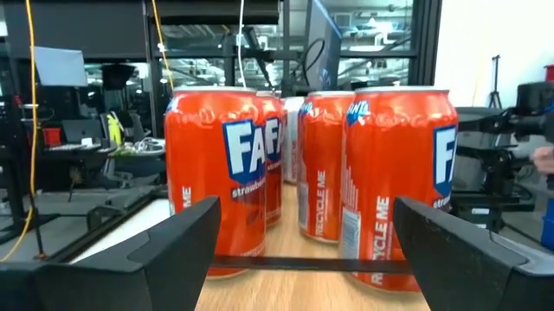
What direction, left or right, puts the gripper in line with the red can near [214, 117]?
left
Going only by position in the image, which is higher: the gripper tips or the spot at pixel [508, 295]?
the gripper tips
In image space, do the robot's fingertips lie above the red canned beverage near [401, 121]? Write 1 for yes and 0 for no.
0
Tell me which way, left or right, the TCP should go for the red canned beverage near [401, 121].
right
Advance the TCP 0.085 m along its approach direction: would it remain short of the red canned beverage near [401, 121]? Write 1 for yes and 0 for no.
0
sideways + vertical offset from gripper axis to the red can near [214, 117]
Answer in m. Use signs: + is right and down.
(-0.047, -0.023)
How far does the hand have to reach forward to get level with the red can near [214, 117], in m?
0.061
